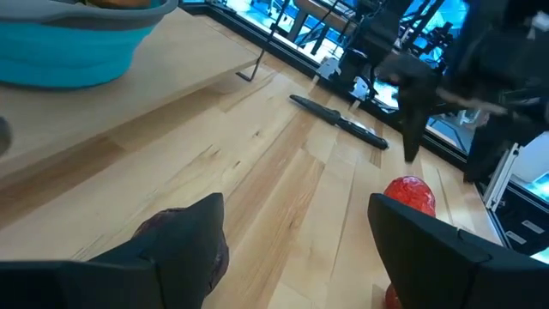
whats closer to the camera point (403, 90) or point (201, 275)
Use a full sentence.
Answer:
Looking at point (403, 90) and point (201, 275), the camera sits closer to point (201, 275).
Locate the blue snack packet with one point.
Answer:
I can't tell, because I don't see any blue snack packet.
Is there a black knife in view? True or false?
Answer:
true
